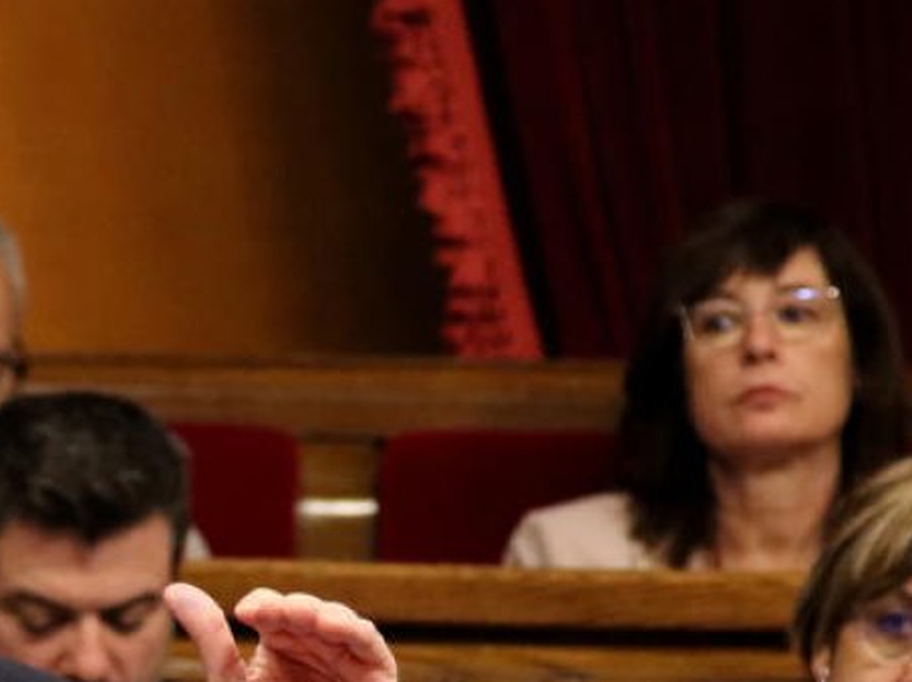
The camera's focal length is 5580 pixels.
the eyeglasses at pixel [782, 310] depth: 4.96 m
point [602, 123] camera distance: 6.00 m
point [216, 127] distance to camera: 6.22 m
measured distance point [216, 127] to the eyeglasses at pixel [782, 310]: 1.36 m
point [689, 53] camera depth: 6.00 m
